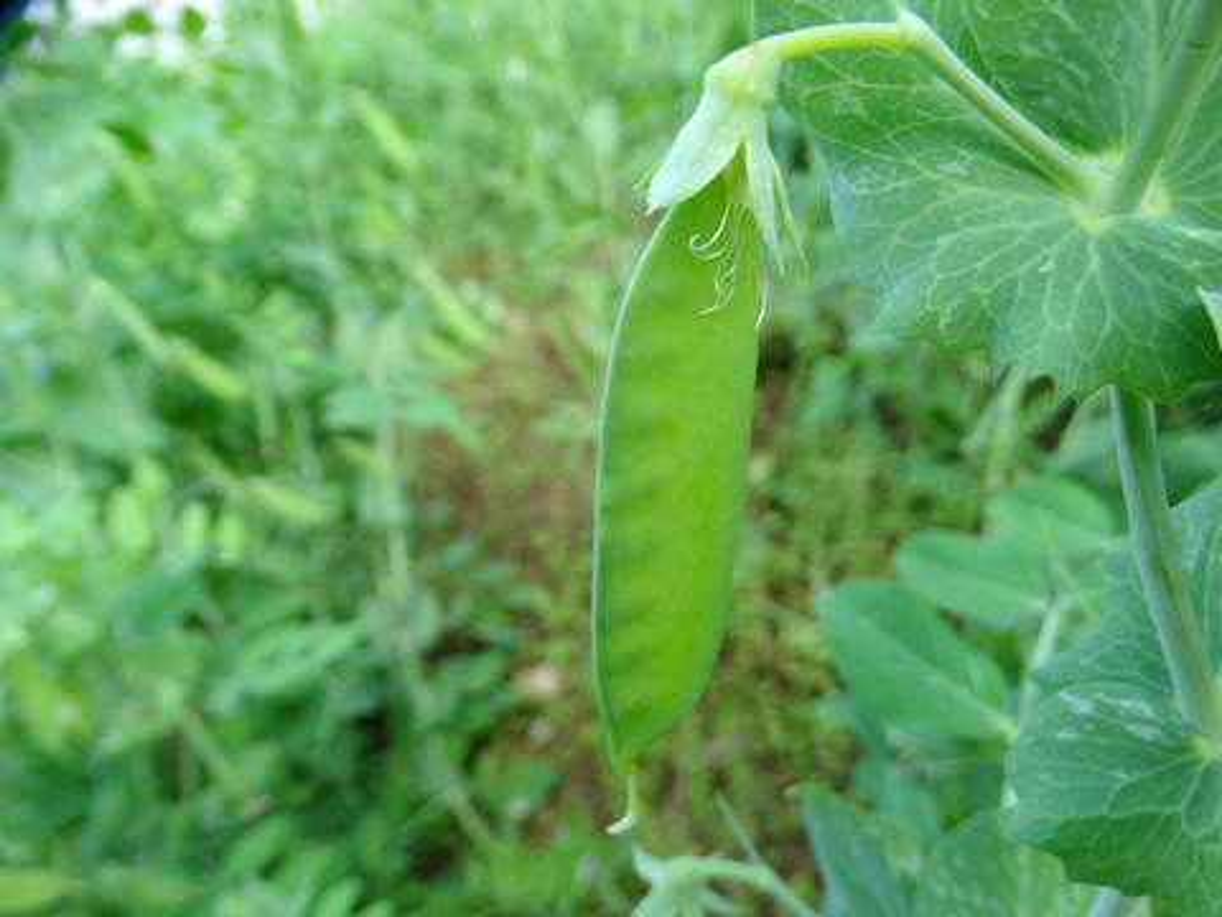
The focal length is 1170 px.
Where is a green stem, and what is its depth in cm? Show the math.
Location: (955, 77)
Endpoints: (770, 36), (1101, 177)
Span in pixels = √((1101 − 770)² + (177 − 36)²) = 360 px
Real span ≈ 3.2 cm
Distance from the camera = focal length × real span / span in pixels = 1170 × 3.2 / 360 = 10.4 cm
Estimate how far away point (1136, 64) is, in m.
0.12
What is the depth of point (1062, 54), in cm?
12.5
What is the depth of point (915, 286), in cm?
12.6
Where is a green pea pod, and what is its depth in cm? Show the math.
Location: (675, 464)
Endpoints: (630, 790), (737, 164)
Span in pixels = √((737 − 630)² + (790 − 164)²) = 635 px
Real span ≈ 6.3 cm
Distance from the camera = focal length × real span / span in pixels = 1170 × 6.3 / 635 = 11.6 cm
